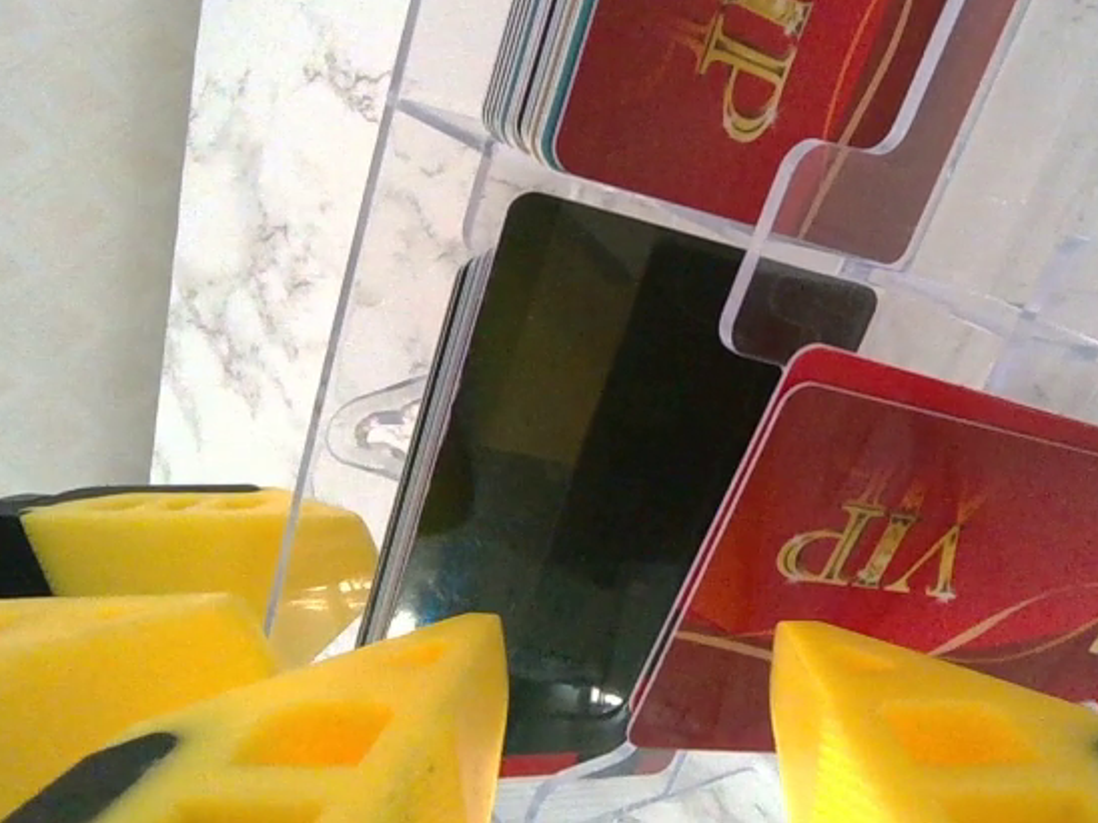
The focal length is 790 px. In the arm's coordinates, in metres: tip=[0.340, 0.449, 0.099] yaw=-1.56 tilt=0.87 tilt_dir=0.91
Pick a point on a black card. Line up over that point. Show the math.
Black card: pixel (574, 447)
Where the gripper would land: (663, 649)
Offset right in the image ≈ -0.009 m
Offset up in the image ≈ 0.024 m
Image right, in the arm's axes = (cos(yaw), sin(yaw)) = (cos(-1.56), sin(-1.56)) = (0.011, -1.000)
Image up, in the arm's axes = (-sin(yaw), cos(yaw)) = (1.000, 0.011)
Move = offset right × image right + offset up × image up = -0.009 × (0.011, -1.000) + 0.024 × (1.000, 0.011) = (0.024, 0.009) m
Goal = tip + move = (0.340, 0.449) + (0.024, 0.009) = (0.364, 0.458) m
Distance to move = √(0.024² + 0.009²) = 0.026 m
Already lined up (within 0.02 m)? 0.026 ≥ 0.02, so no
